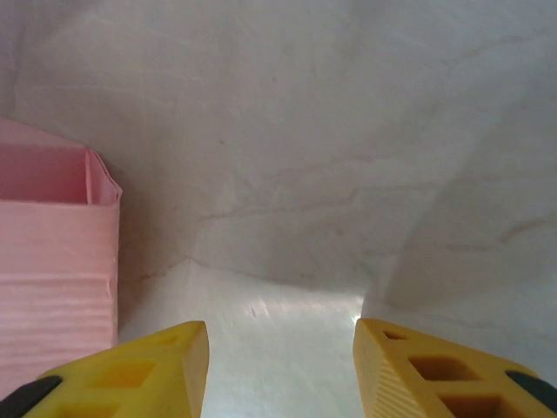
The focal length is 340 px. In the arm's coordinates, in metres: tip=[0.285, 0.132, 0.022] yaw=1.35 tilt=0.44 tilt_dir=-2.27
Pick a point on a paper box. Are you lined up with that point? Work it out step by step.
Paper box: pixel (58, 192)
Going straight down, the gripper lands at: (296, 314)
Error right in the picture ~ -0.085 m
Error up in the picture ~ 0.034 m
Picture right, in the arm's axes = (cos(yaw), sin(yaw)) = (cos(1.35), sin(1.35)) = (0.219, 0.976)
Picture up, in the arm's axes = (-sin(yaw), cos(yaw)) = (-0.976, 0.219)
Move = error right * picture right + error up * picture up = -0.085 * (0.219, 0.976) + 0.034 * (-0.976, 0.219) = (-0.052, -0.076) m
Target = tip + move = (0.285, 0.132) + (-0.052, -0.076) = (0.233, 0.056) m
Distance to move = sqrt((-0.052)**2 + (-0.076)**2) = 0.092 m
Lined up (within 0.02 m)? 0.092 >= 0.02, so no
